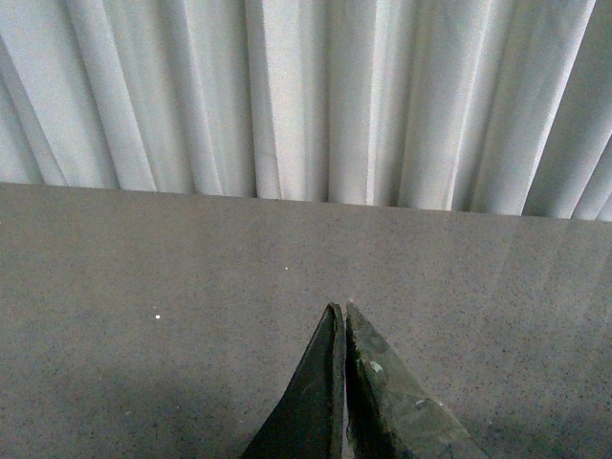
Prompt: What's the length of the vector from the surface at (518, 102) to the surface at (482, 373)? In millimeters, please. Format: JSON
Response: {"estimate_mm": 405}

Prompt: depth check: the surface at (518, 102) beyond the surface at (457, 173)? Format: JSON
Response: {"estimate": false}

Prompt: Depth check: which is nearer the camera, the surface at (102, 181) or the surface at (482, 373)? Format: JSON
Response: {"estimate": "surface at (482, 373)"}

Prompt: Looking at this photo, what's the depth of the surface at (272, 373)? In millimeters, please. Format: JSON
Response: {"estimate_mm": 373}

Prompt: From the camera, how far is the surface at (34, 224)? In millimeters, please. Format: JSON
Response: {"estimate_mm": 648}

